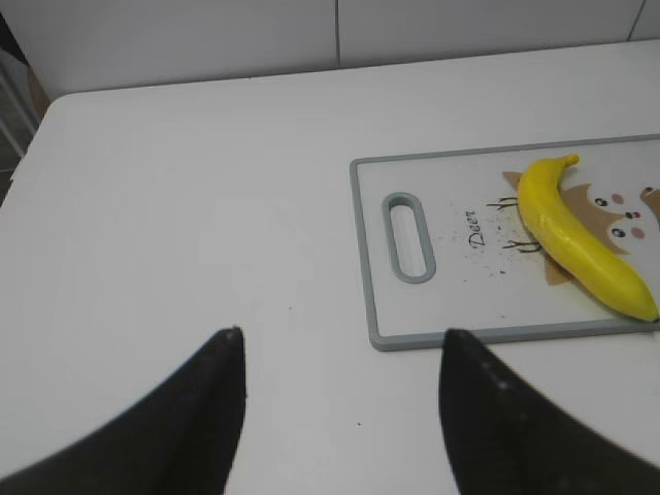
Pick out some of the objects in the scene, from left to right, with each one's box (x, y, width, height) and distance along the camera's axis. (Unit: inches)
- white cutting board: [354, 139, 306, 198], 17.7 in
- yellow banana: [518, 155, 141, 167], 17.9 in

